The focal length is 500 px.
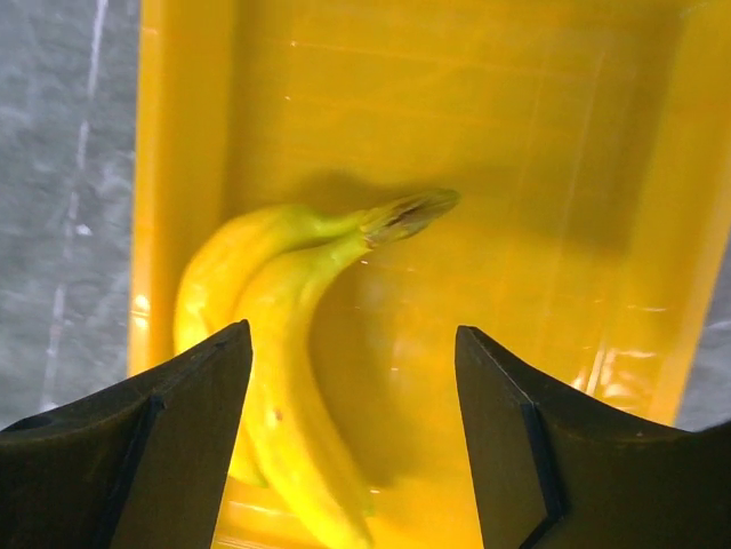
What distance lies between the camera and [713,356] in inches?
10.15

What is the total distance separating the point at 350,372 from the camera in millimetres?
288

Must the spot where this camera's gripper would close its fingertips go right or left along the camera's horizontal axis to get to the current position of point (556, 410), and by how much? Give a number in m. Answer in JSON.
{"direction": "right", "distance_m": 0.035}

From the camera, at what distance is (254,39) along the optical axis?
256mm

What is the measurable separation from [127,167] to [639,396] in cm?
29.3

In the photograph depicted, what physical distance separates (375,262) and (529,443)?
0.20 metres

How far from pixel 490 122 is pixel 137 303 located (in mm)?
193

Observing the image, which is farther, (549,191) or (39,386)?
(39,386)

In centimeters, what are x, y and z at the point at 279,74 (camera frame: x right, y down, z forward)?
(-4.5, -10.4, 26.0)

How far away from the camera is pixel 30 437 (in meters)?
0.07

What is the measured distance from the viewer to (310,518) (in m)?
0.23

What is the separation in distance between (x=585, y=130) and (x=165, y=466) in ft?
0.78

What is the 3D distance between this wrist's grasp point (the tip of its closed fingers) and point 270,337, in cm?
7.9

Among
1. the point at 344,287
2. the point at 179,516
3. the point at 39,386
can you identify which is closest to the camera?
the point at 179,516

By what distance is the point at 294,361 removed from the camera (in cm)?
22.2

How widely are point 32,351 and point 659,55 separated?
39.6 centimetres

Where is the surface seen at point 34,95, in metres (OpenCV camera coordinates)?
(-0.189, -0.102, 0.284)

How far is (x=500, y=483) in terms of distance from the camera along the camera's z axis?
97 millimetres

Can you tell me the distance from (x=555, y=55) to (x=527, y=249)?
9.6 centimetres

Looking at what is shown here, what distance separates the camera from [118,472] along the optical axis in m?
0.07

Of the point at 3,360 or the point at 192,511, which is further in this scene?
the point at 3,360

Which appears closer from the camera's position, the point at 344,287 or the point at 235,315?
the point at 235,315

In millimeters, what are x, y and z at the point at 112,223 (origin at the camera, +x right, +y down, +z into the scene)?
(-149, -30, 293)

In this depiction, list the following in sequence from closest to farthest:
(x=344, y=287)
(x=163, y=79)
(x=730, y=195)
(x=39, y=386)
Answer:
(x=730, y=195)
(x=163, y=79)
(x=344, y=287)
(x=39, y=386)

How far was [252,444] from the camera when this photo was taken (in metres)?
0.23

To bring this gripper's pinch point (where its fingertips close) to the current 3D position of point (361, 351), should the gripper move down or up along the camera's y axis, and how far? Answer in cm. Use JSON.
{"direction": "down", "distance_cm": 2.6}

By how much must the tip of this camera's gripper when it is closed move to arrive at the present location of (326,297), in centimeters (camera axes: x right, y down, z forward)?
(-1.9, -0.5, 13.1)
